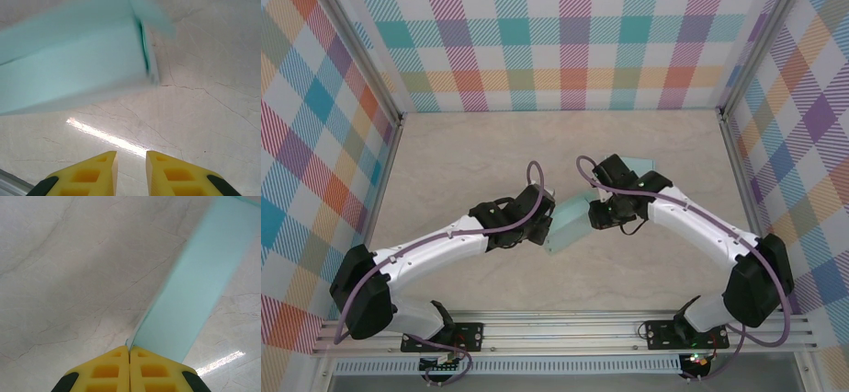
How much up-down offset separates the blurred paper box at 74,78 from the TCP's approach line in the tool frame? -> Up: 1.3 inches
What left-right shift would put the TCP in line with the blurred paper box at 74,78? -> Left: 1.7 inches
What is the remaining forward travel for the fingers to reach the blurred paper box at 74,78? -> Approx. 1.8 inches
